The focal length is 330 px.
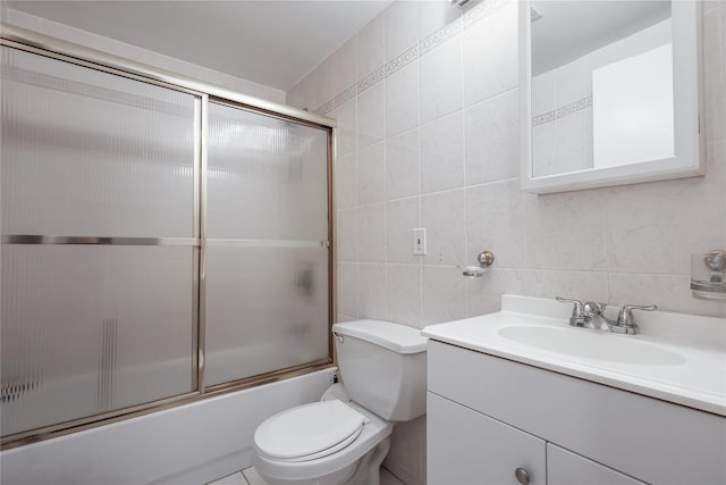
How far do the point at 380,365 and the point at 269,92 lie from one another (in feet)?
7.16

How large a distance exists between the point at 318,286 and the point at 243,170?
759 mm

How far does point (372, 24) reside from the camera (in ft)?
5.73

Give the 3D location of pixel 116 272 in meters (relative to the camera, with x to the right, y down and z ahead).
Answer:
(-1.00, 0.12, 1.34)

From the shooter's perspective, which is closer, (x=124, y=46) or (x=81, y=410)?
(x=81, y=410)

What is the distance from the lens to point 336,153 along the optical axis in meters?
1.99

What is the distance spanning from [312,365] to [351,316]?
362 mm

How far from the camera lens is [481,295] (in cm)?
121

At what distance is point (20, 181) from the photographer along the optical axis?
117 centimetres

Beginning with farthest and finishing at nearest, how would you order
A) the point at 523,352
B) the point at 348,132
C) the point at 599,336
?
1. the point at 348,132
2. the point at 599,336
3. the point at 523,352

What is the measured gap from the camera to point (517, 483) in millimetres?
675

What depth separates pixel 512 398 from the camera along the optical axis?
683mm

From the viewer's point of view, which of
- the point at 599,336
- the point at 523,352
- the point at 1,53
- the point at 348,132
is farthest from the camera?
the point at 348,132

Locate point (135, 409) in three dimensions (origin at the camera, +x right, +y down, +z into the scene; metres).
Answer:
(-0.93, 0.68, 1.34)

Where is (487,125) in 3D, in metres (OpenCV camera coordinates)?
(0.45, -0.43, 1.20)

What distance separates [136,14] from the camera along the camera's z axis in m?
1.70

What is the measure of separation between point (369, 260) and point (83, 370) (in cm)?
127

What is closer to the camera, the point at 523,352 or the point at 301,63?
the point at 523,352

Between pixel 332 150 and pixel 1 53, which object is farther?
pixel 332 150

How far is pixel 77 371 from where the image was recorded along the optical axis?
125cm

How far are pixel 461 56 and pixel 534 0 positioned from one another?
307 millimetres

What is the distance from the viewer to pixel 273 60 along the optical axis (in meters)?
2.13

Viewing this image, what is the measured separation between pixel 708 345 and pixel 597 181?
446 millimetres
